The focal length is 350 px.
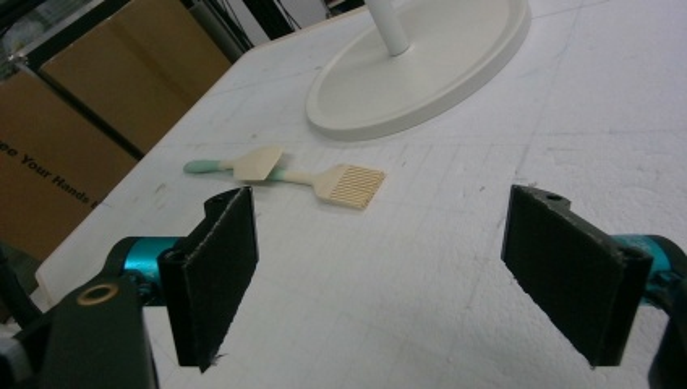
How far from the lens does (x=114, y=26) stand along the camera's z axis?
1.74m

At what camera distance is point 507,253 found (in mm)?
99

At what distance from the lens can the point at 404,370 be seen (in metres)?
0.14

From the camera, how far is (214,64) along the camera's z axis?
2084mm

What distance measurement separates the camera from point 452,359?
136mm

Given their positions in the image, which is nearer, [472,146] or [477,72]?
[472,146]

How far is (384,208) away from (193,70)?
212.5cm

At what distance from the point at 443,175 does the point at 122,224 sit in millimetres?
414

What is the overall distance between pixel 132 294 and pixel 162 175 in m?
0.47

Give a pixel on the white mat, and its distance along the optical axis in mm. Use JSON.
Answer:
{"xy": [454, 268], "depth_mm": 160}

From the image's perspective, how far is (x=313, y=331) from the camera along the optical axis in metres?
0.18

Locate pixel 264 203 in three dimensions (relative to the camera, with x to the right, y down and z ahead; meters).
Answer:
(-0.064, 0.007, 0.288)

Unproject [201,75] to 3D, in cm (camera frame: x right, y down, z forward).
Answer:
(-82.4, -69.5, 204.2)

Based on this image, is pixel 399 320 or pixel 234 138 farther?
pixel 234 138

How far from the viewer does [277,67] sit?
1.718 ft

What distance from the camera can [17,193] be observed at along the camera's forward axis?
5.233ft

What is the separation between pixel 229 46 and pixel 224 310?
2329 mm

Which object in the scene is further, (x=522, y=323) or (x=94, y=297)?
(x=522, y=323)
